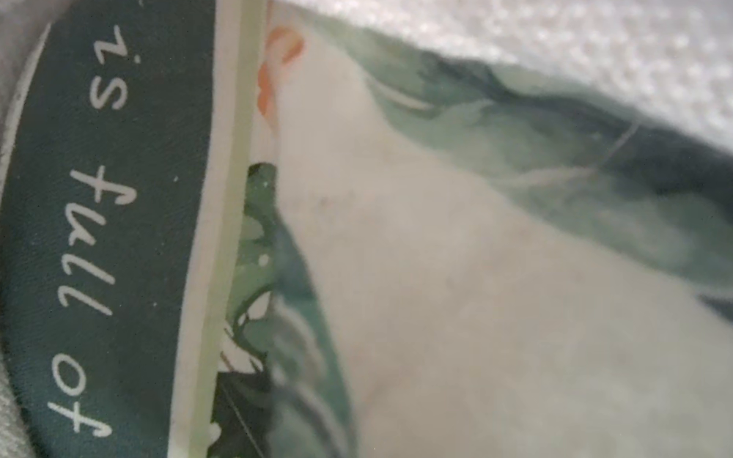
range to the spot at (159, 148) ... 10.0 cm
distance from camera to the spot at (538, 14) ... 5.0 cm
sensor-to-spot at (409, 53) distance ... 6.1 cm
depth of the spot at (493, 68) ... 5.8 cm
